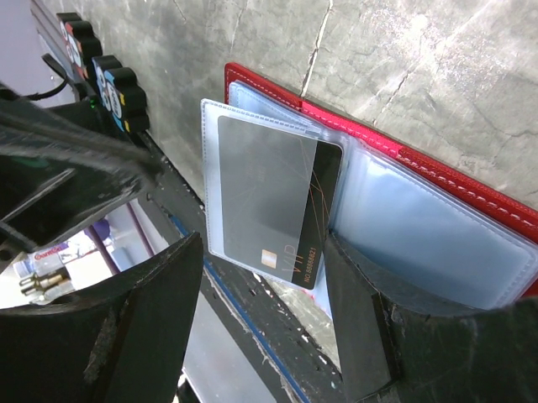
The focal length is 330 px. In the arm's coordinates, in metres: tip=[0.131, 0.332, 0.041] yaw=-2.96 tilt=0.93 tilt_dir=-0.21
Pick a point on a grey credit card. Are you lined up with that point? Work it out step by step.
Grey credit card: at (279, 175)
Where the gripper would land if lowered vertically: (285, 230)
Gap right in the picture: about -0.003 m
Gap up in the picture: about 0.029 m
Picture right, in the arm's axes = (cos(yaw), sin(yaw)) = (cos(-2.96), sin(-2.96)) = (-0.984, -0.181)
Picture up, in the arm's axes = (-sin(yaw), cos(yaw)) = (0.181, -0.984)
Move = gap right * picture right + gap up * picture up = -0.003 * (-0.984, -0.181) + 0.029 * (0.181, -0.984) = (0.008, -0.028) m
Target = tip + move = (0.131, 0.332) + (0.008, -0.028) = (0.139, 0.304) m
Length of the move = sqrt(0.008^2 + (-0.028)^2) = 0.029 m
Lined up (within 0.02 m)? 0.029 >= 0.02, so no
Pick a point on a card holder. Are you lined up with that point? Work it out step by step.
Card holder: at (409, 226)
Where the gripper would land if lowered vertically: (285, 230)
Gap right in the picture: about 0.053 m
Gap up in the picture: about 0.028 m
Picture right, in the arm's axes = (cos(yaw), sin(yaw)) = (cos(-2.96), sin(-2.96)) = (-0.984, -0.181)
Picture up, in the arm's axes = (-sin(yaw), cos(yaw)) = (0.181, -0.984)
Move = gap right * picture right + gap up * picture up = 0.053 * (-0.984, -0.181) + 0.028 * (0.181, -0.984) = (-0.047, -0.037) m
Target = tip + move = (0.131, 0.332) + (-0.047, -0.037) = (0.084, 0.295) m
Length of the move = sqrt((-0.047)^2 + (-0.037)^2) = 0.060 m
Lined up (within 0.02 m)? 0.060 >= 0.02, so no
